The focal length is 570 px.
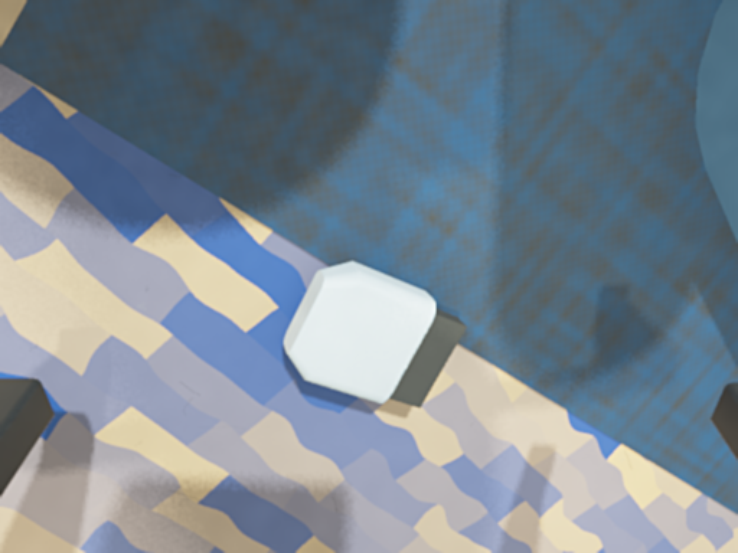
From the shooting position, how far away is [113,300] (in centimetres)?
11.4

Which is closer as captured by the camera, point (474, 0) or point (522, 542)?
point (474, 0)

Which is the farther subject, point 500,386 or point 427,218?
point 500,386

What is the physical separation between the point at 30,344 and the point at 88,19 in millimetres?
63

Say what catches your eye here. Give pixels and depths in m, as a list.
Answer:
- plug (371, 336): 0.119 m

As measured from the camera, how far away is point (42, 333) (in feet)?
0.37

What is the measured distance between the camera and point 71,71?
3.84 inches

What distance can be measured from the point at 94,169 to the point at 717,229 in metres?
0.15

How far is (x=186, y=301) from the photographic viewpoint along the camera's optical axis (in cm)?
11.8

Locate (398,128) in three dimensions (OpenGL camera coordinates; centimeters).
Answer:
(0.6, 3.0, -11.6)

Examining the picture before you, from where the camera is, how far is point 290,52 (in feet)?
0.35

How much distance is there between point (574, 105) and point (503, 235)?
32 millimetres

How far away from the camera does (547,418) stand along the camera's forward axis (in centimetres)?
15.7

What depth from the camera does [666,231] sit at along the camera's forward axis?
144 mm

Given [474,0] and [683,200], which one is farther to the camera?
[683,200]

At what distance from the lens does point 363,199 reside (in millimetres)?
120

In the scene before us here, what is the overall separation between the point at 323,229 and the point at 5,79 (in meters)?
0.06

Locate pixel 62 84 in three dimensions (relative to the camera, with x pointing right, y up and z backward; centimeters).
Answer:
(-5.2, 3.3, -9.8)
